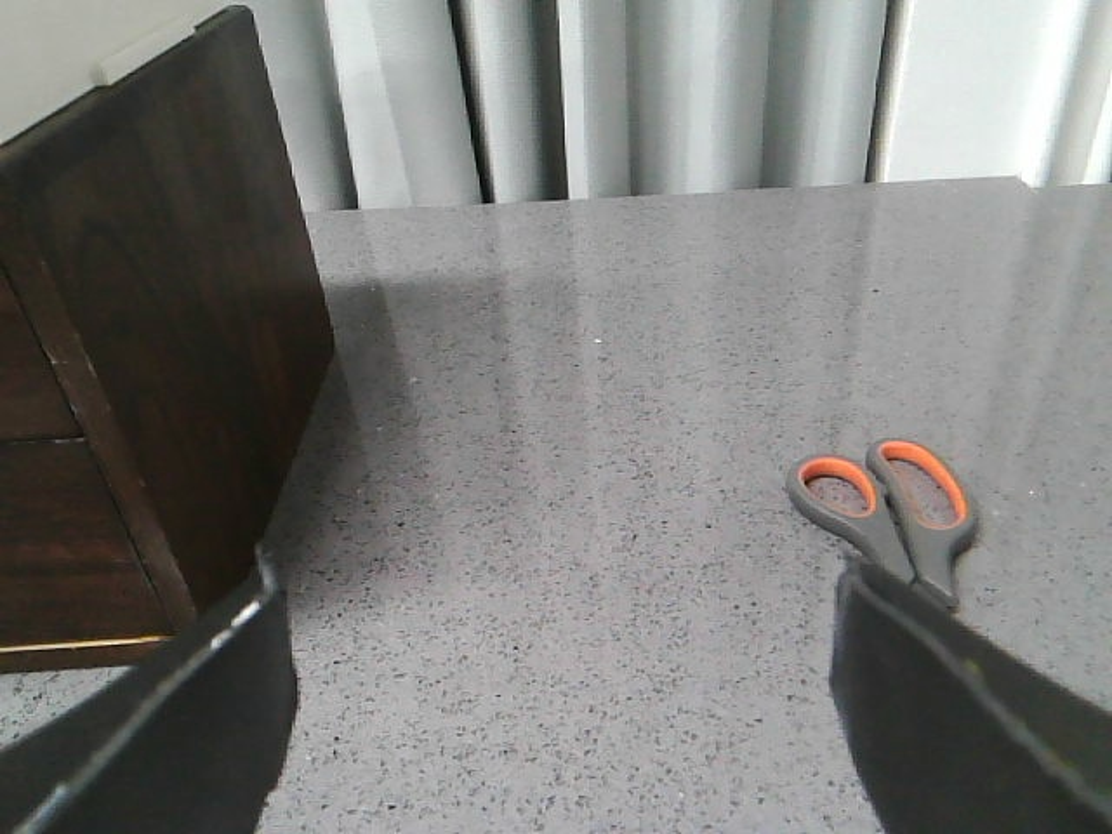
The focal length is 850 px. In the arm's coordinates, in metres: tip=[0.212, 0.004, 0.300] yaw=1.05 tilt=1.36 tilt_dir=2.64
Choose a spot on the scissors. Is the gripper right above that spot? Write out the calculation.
Scissors: pixel (916, 548)
Going straight down, the gripper lands: below the image
Gap right in the image ≈ 0.135 m
Gap up in the image ≈ 0.186 m
Image right, in the arm's axes = (cos(yaw), sin(yaw)) = (cos(1.05), sin(1.05)) = (0.498, 0.867)
Image up, in the arm's axes = (-sin(yaw), cos(yaw)) = (-0.867, 0.498)
Move = gap right * image right + gap up * image up = 0.135 * (0.498, 0.867) + 0.186 * (-0.867, 0.498) = (-0.094, 0.210) m
Goal = tip + move = (0.212, 0.004) + (-0.094, 0.210) = (0.118, 0.214) m
Distance to move = sqrt((-0.094)^2 + 0.210^2) = 0.230 m
Lined up (within 0.02 m)? 0.230 >= 0.02, so no
